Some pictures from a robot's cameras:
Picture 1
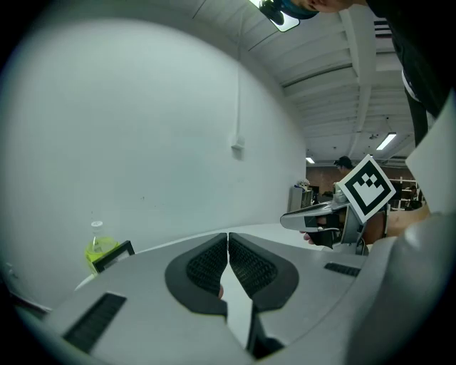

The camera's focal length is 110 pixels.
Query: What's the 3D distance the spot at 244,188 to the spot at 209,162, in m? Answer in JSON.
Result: {"estimate_m": 0.341}
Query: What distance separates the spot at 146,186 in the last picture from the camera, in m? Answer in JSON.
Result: {"estimate_m": 0.431}
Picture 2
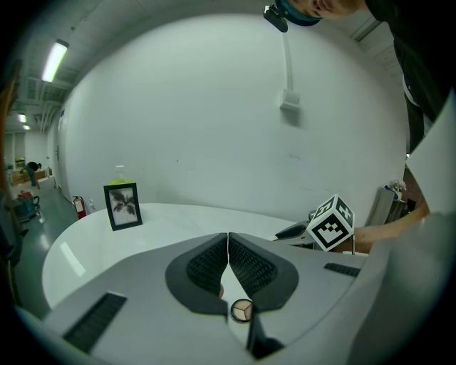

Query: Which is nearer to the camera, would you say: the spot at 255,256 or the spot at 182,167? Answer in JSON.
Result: {"estimate": "spot at 255,256"}
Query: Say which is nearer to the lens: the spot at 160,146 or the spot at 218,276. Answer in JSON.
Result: {"estimate": "spot at 218,276"}
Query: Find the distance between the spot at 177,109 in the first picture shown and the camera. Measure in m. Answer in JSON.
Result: {"estimate_m": 0.489}
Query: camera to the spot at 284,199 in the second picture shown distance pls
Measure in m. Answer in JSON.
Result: {"estimate_m": 0.530}
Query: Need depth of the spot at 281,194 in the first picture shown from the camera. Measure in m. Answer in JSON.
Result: {"estimate_m": 1.203}
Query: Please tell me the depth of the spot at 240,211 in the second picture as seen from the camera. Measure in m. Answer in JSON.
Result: {"estimate_m": 0.547}
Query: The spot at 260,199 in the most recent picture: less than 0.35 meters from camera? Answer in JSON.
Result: {"estimate": false}
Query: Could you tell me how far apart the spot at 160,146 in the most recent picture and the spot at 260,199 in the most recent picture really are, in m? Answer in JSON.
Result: {"estimate_m": 0.628}
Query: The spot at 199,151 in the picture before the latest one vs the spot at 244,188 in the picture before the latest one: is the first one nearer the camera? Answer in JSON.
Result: {"estimate": true}
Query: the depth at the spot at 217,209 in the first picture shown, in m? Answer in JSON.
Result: {"estimate_m": 0.668}
